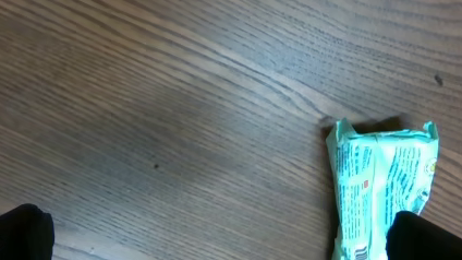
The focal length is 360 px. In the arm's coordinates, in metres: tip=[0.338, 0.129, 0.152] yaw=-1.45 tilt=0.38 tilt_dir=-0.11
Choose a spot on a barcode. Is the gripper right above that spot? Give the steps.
Barcode: at (362, 252)
Spot straight below the gripper: (195, 129)
Error right in the picture ≈ 0.120 m
Error up in the picture ≈ -0.086 m
Picture right, in the arm's axes = (cos(yaw), sin(yaw)) = (cos(-1.45), sin(-1.45)) = (0.121, -0.993)
Picture up, in the arm's axes = (-sin(yaw), cos(yaw)) = (0.993, 0.121)
Move = error right × picture right + error up × picture up = 0.120 × (0.121, -0.993) + (-0.086) × (0.993, 0.121) = (-0.071, -0.130) m
Target = tip + move = (0.338, 0.129) + (-0.071, -0.130) = (0.267, -0.001) m
Distance to move = √((-0.071)² + (-0.130)²) = 0.148 m
Lined up (within 0.02 m)? 0.148 ≥ 0.02, so no
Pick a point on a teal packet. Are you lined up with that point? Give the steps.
Teal packet: at (384, 161)
Spot straight below the gripper: (195, 129)
Error right in the picture ≈ 0.127 m
Error up in the picture ≈ -0.017 m
Picture right, in the arm's axes = (cos(yaw), sin(yaw)) = (cos(-1.45), sin(-1.45)) = (0.121, -0.993)
Picture up, in the arm's axes = (-sin(yaw), cos(yaw)) = (0.993, 0.121)
Move = error right × picture right + error up × picture up = 0.127 × (0.121, -0.993) + (-0.017) × (0.993, 0.121) = (-0.002, -0.128) m
Target = tip + move = (0.338, 0.129) + (-0.002, -0.128) = (0.336, 0.001) m
Distance to move = √((-0.002)² + (-0.128)²) = 0.128 m
Lined up (within 0.02 m)? 0.128 ≥ 0.02, so no
